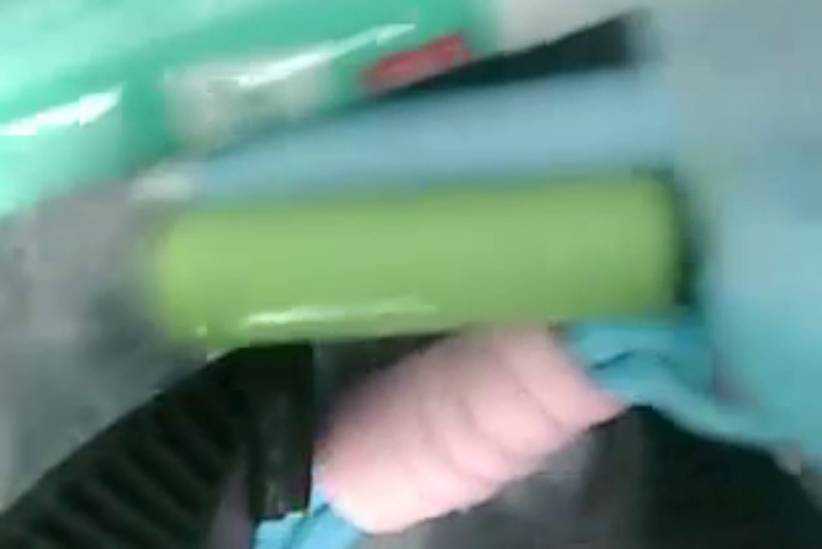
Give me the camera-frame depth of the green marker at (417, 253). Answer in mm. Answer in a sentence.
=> The camera is separated from the green marker at (417, 253) by 111 millimetres.
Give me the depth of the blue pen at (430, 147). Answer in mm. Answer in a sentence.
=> The camera is separated from the blue pen at (430, 147) by 112 millimetres.
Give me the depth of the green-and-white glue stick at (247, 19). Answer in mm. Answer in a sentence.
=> The camera is separated from the green-and-white glue stick at (247, 19) by 101 millimetres.
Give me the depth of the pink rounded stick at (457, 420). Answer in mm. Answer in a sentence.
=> The camera is separated from the pink rounded stick at (457, 420) by 121 millimetres.
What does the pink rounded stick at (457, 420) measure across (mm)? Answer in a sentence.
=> Side to side, the width of the pink rounded stick at (457, 420) is about 16 millimetres.
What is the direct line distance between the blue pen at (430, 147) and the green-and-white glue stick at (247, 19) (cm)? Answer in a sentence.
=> The vector from the blue pen at (430, 147) to the green-and-white glue stick at (247, 19) has a length of 2.2 centimetres.
